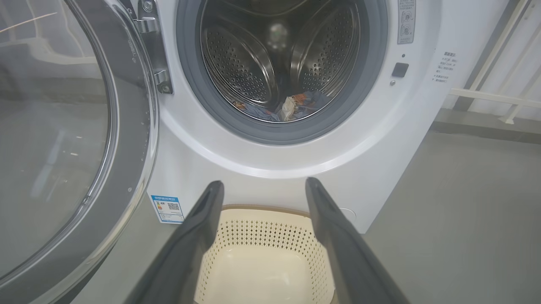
depth check: pixel column 368, row 66 beyond pixel column 410, row 241? Return JSON.

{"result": false}

Between pixel column 51, row 234 and pixel column 379, row 207, which is at greater depth? Return JSON.

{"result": "pixel column 379, row 207"}

Is pixel column 387, row 34 nearer the camera than pixel column 310, row 18, or is it the reverse? Return JSON.

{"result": "pixel column 387, row 34"}

Camera distance of pixel column 393, row 201? Report lengths in inches. Return JSON.

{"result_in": 26.7}

Measure the straight-line distance from pixel column 393, row 201 to pixel column 379, row 207. Report lengths in inches. Return JSON.

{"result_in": 10.0}

